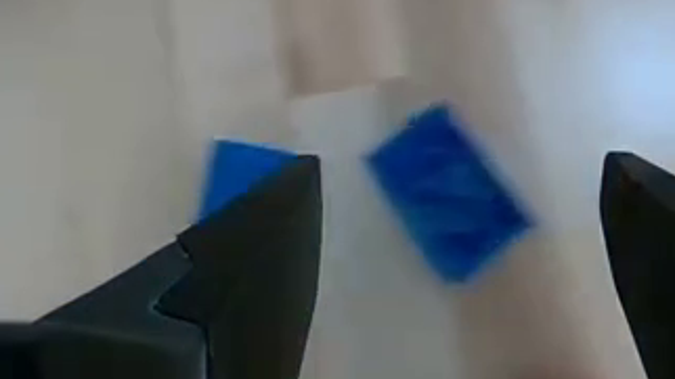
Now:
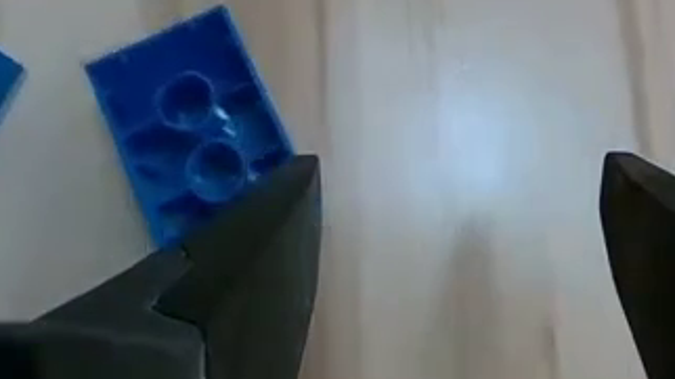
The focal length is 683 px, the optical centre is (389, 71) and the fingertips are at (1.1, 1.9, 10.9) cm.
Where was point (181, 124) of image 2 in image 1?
[439, 195]
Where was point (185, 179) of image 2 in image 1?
[452, 238]
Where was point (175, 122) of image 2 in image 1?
[435, 194]
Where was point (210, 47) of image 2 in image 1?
[444, 134]
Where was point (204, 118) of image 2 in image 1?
[453, 188]
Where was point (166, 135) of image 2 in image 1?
[432, 204]
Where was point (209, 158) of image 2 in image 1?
[465, 219]
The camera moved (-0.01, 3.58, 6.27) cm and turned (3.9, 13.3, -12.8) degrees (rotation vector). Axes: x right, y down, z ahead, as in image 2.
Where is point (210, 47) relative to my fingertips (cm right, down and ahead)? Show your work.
Same point in image 1: (444, 134)
Lens distortion: small
Corrected for the turn = (444, 134) rotated by (-3.9, -13.3, 12.8) degrees = (265, 175)
Shift in y = 175 - 47 = 128 px
Pixels from centre = 175 - 71 = 104 px
Depth = (focal length · move down - pixels from centre · move ahead) / shift = (683 · 3.58 - 104 · 6.27) / 128 = (2445.14 - 652.08) / 128 = 1793.06 / 128 = 14.0 cm
Right of the camera = (x - centre x) · depth / focal length = (210 - 389) · 14.0 / 683 = -3.7 cm
Down from the camera = (y - centre y) · depth / focal length = (47 - 71) · 14.0 / 683 = -0.5 cm
Offset = (right, down, depth) - fingertips = (-3.7, -0.5, 14.0) - (1.1, 1.9, 10.9) = (-4.8, -2.4, 3.1) cm
Would the fingertips close on that exact spot? no
